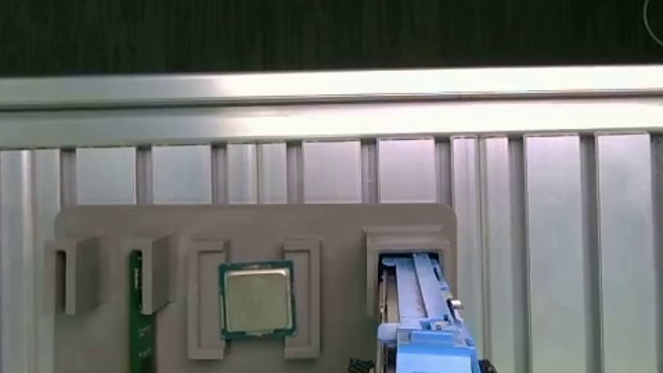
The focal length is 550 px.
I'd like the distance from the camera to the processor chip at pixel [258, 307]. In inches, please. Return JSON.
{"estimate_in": 10.6}

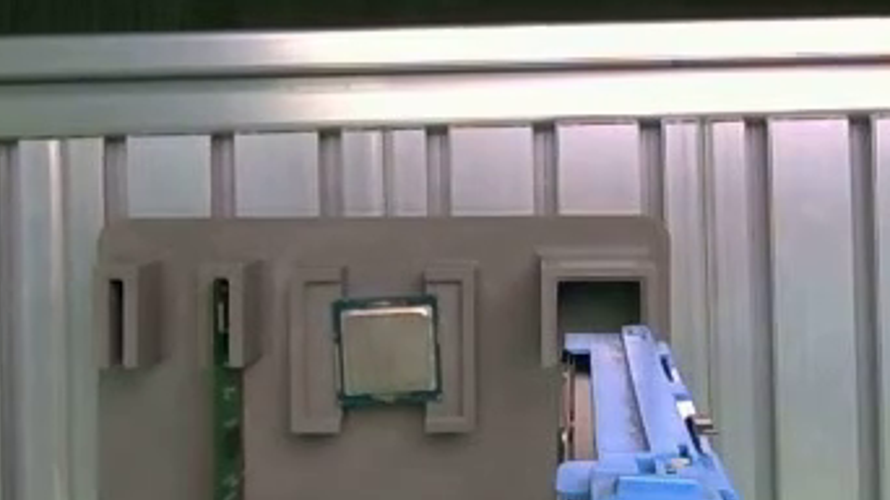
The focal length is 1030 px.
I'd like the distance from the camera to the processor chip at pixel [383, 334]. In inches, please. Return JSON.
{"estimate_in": 14.1}

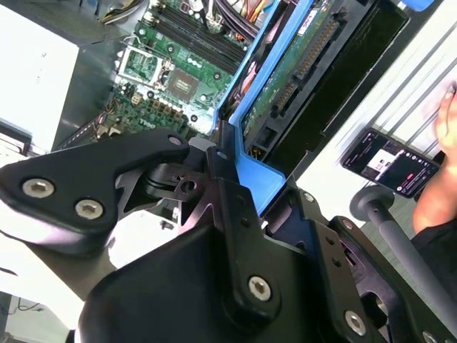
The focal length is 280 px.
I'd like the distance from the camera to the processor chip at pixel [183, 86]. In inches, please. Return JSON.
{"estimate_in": 16.6}

